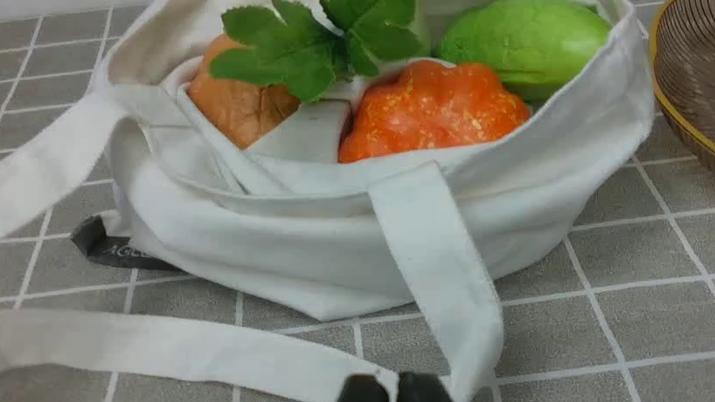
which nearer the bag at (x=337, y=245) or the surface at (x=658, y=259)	The bag at (x=337, y=245).
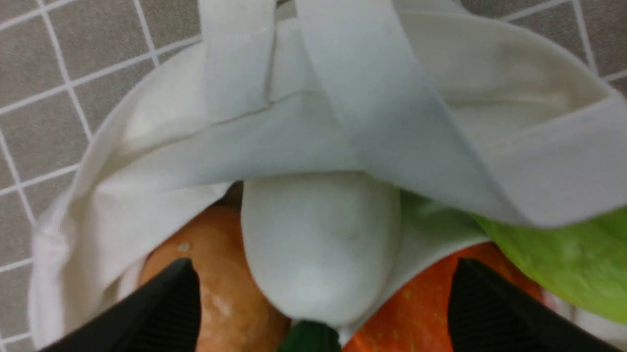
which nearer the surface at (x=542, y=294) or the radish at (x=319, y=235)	The radish at (x=319, y=235).
